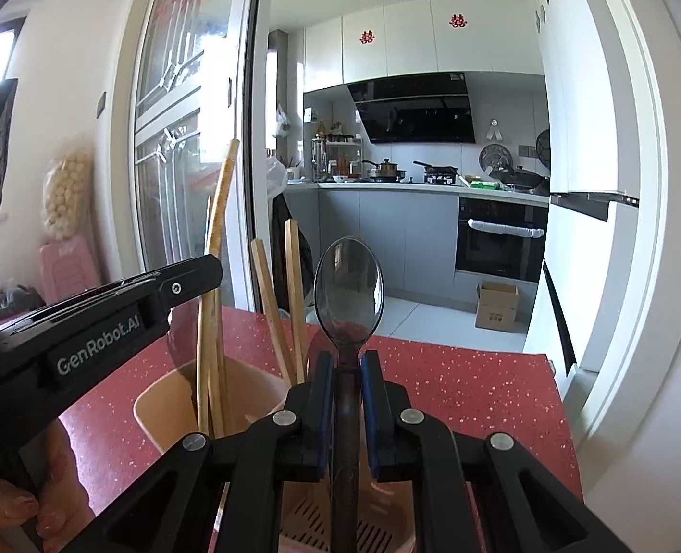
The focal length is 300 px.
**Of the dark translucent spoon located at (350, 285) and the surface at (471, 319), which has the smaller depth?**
the dark translucent spoon located at (350, 285)

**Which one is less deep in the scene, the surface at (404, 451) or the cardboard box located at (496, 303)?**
the surface at (404, 451)

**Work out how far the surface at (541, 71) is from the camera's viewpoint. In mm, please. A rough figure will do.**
1142 millimetres

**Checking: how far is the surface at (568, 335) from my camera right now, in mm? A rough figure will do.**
450 millimetres

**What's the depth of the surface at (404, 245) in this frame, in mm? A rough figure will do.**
1857 millimetres

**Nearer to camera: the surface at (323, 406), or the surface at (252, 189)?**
the surface at (323, 406)

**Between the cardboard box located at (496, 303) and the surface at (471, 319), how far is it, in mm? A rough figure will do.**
222 millimetres

